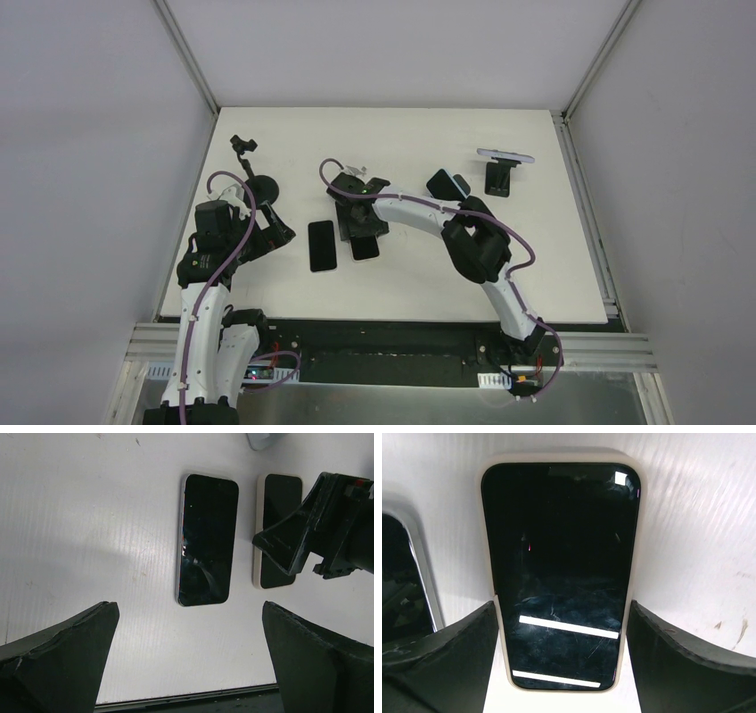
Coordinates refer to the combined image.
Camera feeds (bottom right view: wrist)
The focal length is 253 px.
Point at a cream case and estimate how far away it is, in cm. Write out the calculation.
Pixel: (560, 573)
Edges: (491, 573), (633, 573)
Size in pixels = 633 − 491 = 142 px
Physical size ≈ 7.3 cm
Distance from the camera = focal length × physical size / size in pixels = 253 × 7.3 / 142 = 13.0 cm
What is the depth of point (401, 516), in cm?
12.9
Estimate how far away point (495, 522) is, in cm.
11.7
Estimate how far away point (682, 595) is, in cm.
14.7
